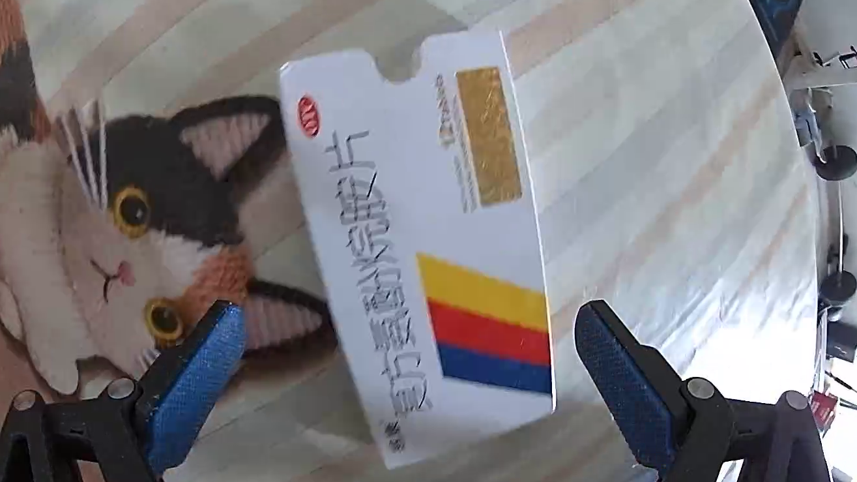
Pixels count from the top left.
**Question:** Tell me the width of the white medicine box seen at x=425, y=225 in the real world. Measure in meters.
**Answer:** about 0.069 meters

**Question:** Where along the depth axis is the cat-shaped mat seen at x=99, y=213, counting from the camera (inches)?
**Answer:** about 4.3 inches

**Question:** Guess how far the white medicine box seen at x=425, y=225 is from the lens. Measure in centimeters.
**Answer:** about 11.6 centimeters

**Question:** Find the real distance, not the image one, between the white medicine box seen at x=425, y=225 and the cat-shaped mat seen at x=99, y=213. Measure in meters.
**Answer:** about 0.113 meters

